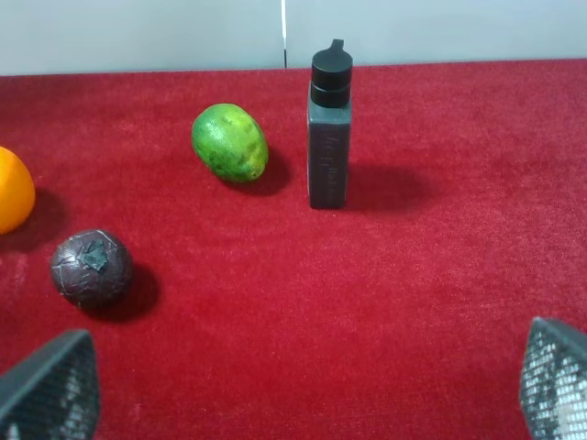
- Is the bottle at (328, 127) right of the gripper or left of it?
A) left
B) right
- B
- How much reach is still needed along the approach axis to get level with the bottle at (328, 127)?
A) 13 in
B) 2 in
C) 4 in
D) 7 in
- A
